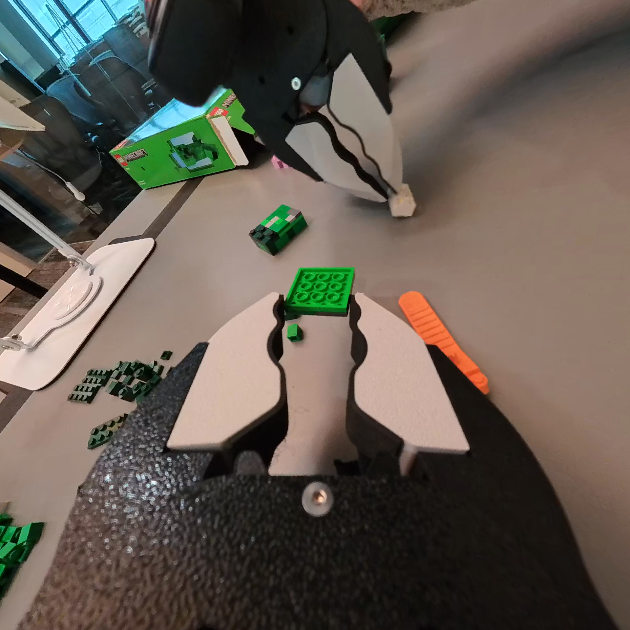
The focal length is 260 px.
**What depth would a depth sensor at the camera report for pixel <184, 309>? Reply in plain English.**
About 26.4 cm.

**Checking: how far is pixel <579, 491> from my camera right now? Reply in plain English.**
It's roughly 10.2 cm from the lens.

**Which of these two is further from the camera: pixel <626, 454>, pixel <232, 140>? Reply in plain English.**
My answer is pixel <232, 140>.

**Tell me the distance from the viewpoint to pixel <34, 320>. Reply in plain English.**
It's about 36.7 cm away.

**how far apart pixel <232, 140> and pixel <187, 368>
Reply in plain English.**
roughly 39.1 cm

